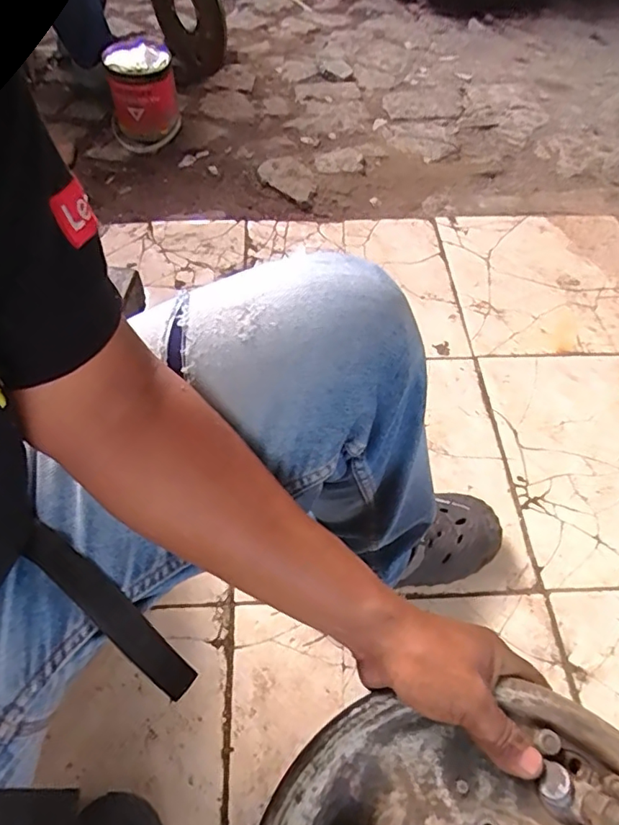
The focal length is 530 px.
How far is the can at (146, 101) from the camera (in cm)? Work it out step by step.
Edge pixels: (133, 37), (153, 152)
Physical size ≈ 27.1 cm
Size in pixels = √((153 - 133)² + (152 - 37)²) = 117 px
Distance from the camera = focal length · physical size / size in pixels = 530 · 27.1 / 117 = 122.8 cm
